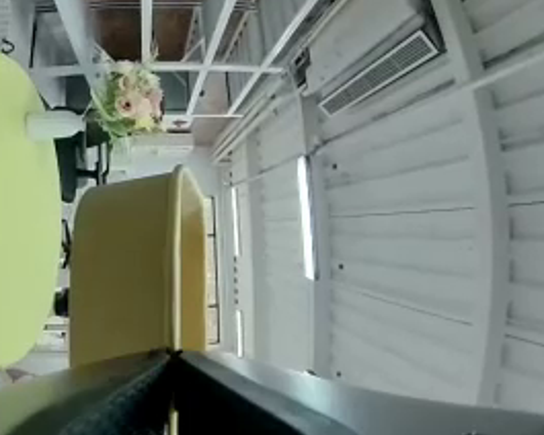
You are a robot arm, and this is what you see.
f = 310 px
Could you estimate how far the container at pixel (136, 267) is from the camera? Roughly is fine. around 0.1 m
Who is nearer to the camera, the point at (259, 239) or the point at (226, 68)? the point at (226, 68)
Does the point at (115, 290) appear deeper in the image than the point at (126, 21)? no
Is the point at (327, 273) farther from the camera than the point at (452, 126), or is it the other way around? the point at (327, 273)
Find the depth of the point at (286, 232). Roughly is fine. around 4.8 m
